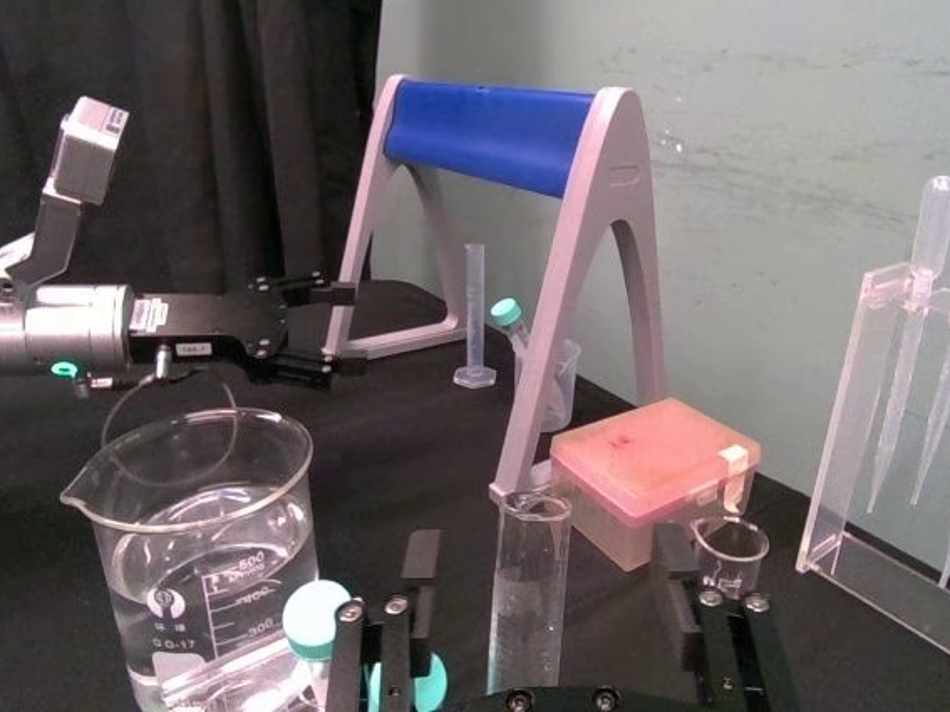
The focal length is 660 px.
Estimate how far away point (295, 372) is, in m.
0.430
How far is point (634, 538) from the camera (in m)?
0.389
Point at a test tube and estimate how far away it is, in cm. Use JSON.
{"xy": [475, 376], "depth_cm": 63.3}
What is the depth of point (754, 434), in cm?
81.7
